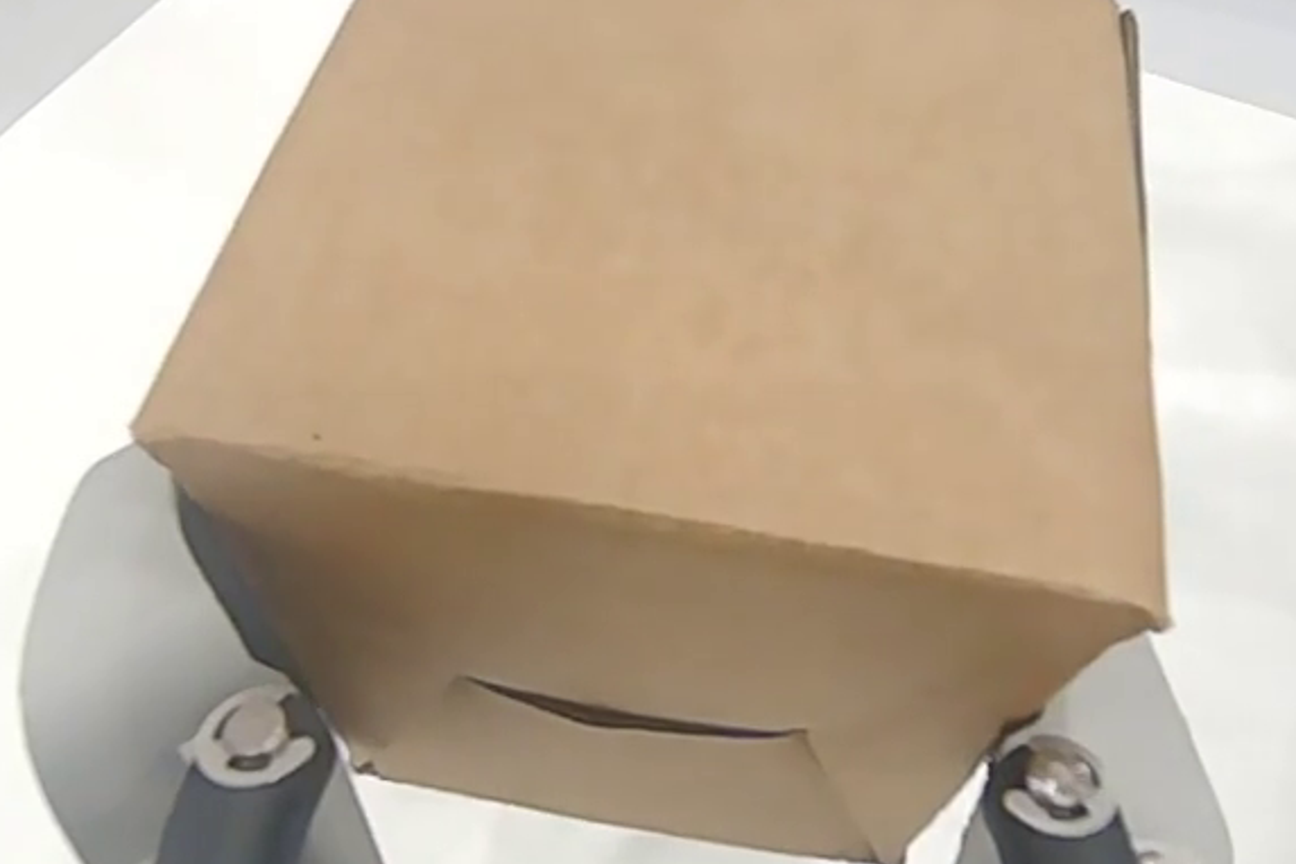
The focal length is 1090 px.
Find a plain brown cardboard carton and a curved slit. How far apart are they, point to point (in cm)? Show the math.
Plain brown cardboard carton: at (686, 245), depth ≈ 9.6 cm
Curved slit: at (614, 720), depth ≈ 11.0 cm
Offset across the image ≈ 4.5 cm
Depth offset = 11.0 − 9.6 = 1.4 cm
Straight-line distance = √(offset across the image² + depth offset²) = √(4.5² + 1.4²) = 4.7 cm
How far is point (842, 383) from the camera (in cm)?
8.9
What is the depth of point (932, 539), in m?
0.081
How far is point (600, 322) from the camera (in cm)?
9.0
